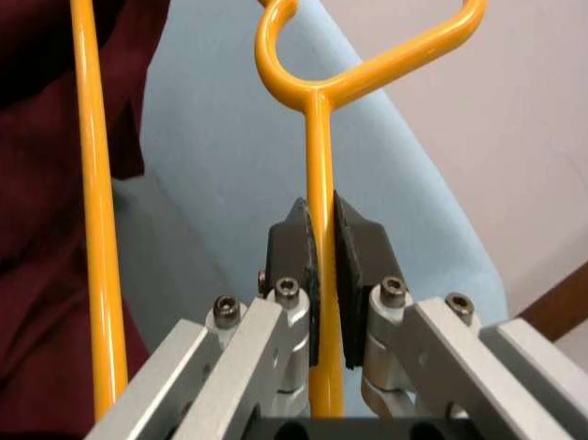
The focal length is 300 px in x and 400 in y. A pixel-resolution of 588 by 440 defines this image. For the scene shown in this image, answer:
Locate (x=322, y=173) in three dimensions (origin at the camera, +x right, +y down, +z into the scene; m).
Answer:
(0.012, -0.015, 0.131)

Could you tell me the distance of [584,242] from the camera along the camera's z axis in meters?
0.585

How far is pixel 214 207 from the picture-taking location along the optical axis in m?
0.552

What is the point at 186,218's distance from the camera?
0.559 m

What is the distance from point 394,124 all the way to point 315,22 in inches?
7.31

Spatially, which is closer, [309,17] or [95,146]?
[95,146]

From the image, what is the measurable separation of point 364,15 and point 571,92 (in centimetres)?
39.2

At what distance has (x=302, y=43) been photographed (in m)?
0.506

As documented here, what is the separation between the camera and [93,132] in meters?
0.122

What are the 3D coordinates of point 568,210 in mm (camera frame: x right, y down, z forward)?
(530, -13, 582)

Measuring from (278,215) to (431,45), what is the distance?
0.410 m

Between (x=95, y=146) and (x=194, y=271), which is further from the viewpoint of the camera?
(x=194, y=271)

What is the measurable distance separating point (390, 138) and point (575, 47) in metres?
0.363

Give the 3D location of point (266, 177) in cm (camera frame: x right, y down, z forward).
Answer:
(-4.8, -5.5, 53.4)

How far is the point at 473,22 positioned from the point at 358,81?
2.40 inches

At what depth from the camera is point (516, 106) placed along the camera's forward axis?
0.571 m

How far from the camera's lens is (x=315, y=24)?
1.675 ft

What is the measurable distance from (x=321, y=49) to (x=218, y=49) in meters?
0.178

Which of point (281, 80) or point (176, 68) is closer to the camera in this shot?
point (281, 80)

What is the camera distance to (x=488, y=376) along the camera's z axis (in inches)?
2.18

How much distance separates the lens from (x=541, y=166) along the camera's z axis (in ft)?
1.900
